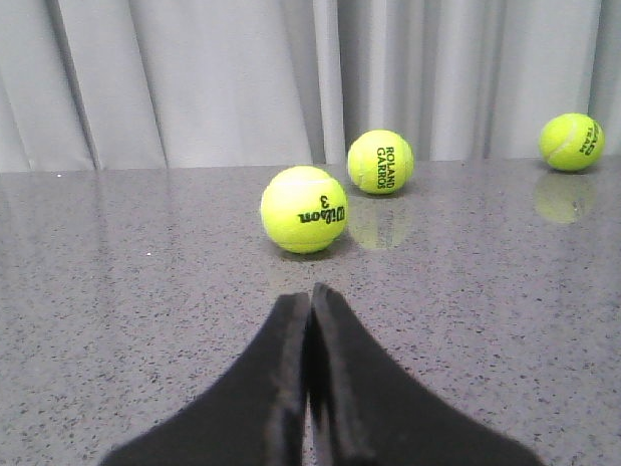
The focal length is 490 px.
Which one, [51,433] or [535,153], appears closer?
[51,433]

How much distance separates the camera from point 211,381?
258mm

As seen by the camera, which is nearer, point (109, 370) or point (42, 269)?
point (109, 370)

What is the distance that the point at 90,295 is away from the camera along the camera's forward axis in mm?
353

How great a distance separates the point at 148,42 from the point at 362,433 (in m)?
0.638

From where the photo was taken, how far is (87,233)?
46.9 centimetres

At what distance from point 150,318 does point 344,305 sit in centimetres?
23.9

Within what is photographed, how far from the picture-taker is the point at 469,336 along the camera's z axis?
0.929 ft

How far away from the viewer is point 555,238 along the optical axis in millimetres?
402

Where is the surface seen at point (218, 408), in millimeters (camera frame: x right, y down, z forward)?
(-13, 24, 70)

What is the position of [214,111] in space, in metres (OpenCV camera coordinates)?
(-0.127, -0.159, 0.640)

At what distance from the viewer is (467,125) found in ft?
2.093

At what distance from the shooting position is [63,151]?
2.191 feet

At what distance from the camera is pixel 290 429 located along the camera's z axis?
7.1cm

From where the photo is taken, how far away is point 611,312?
299 mm

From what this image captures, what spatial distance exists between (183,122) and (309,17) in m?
0.212

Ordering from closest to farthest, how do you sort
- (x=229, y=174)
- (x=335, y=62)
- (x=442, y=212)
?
(x=442, y=212), (x=335, y=62), (x=229, y=174)

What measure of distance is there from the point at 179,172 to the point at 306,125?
0.184 m

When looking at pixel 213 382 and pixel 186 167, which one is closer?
pixel 213 382

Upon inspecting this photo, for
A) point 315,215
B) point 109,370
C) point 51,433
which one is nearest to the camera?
point 51,433

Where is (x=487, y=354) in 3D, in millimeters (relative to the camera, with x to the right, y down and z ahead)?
(95, 65, 269)

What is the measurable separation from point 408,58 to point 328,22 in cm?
11.3

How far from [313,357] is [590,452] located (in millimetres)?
163
